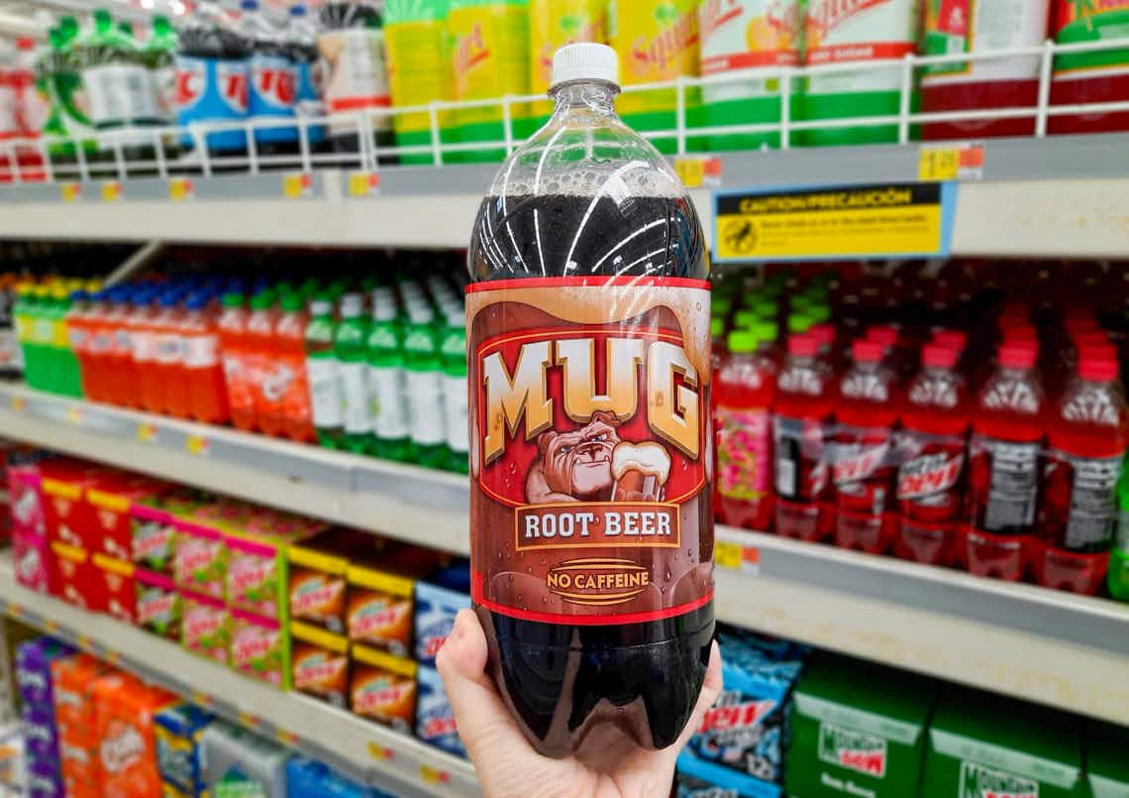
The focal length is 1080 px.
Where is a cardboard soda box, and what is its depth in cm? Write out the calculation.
Position in the image: (440, 607)
Edge pixels: (419, 662), (460, 559)
Size in pixels = √((460 − 419)² + (662 − 559)²) = 111 px
Real size ≈ 11.1 cm
Depth = focal length × real size ÷ size in pixels = 1080 × 11.1 ÷ 111 = 108.0 cm
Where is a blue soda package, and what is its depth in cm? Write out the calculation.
Position in the image: (750, 707)
Edge pixels: (737, 770), (764, 638)
Size in pixels = √((764 − 737)² + (770 − 638)²) = 135 px
Real size ≈ 11.6 cm
Depth = focal length × real size ÷ size in pixels = 1080 × 11.6 ÷ 135 = 92.8 cm
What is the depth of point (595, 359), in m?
0.607
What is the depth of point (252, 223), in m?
1.056
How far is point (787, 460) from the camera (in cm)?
87.7
